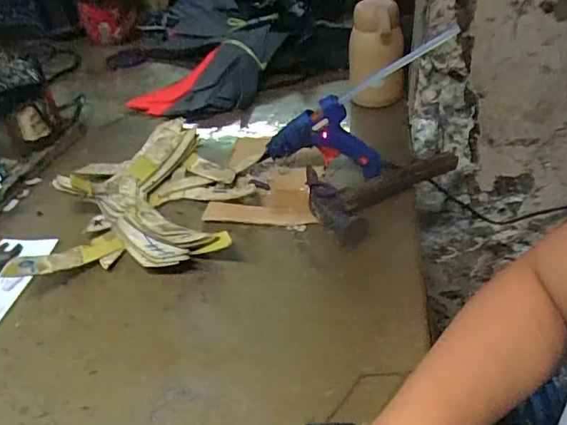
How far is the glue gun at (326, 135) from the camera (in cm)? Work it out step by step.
Edges: (266, 146), (382, 169)
Physical size ≈ 13.2 cm
Size in the image = √((382 - 266)² + (169 - 146)²) = 118 px
Focal length ≈ 490 px
Depth = focal length × physical size / size in the image = 490 × 13.2 / 118 = 54.8 cm
